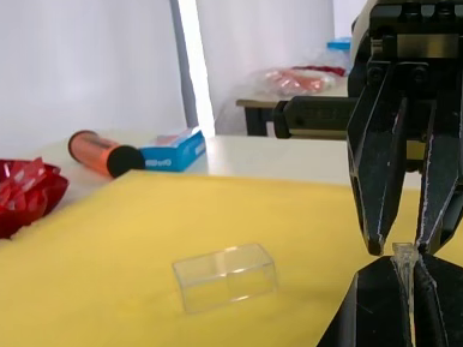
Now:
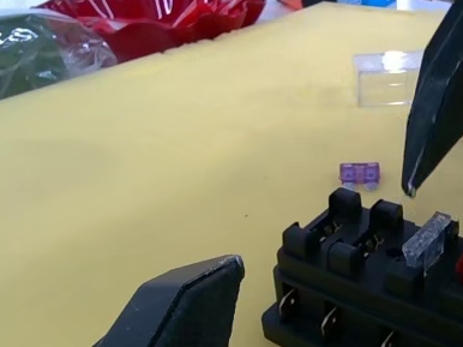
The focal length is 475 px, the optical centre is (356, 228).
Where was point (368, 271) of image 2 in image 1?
out of view
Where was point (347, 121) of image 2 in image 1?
[176, 337]
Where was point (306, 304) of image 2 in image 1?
out of view
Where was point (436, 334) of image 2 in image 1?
out of view
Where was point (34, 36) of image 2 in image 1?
out of view
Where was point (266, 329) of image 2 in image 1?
out of view
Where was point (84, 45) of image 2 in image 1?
out of view
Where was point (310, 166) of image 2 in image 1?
out of view
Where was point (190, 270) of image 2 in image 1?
out of view
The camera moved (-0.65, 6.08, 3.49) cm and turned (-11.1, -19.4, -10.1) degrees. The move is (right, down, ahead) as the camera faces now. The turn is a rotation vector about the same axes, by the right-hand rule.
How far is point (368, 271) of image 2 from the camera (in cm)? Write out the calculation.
Same point in image 1: out of view, so can't triangulate
Estimated depth ≈ 13.2 cm
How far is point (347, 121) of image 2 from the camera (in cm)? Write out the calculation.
Same point in image 1: (176, 337)
Lens distortion: small
Corrected for the turn = (176, 337) rotated by (11.1, 19.4, 10.1) degrees = (339, 222)
Parallax in y = 222 − 121 = 101 px
Pixels from centre = 222 − 228 = -6 px
Depth = (focal length × move down − pixels from centre × move ahead) / parallax = (475 × 6.08 − (-6) × 3.49) / 101 = (2888 − (-20.94)) / 101 = 2908.94 / 101 = 28.8 cm
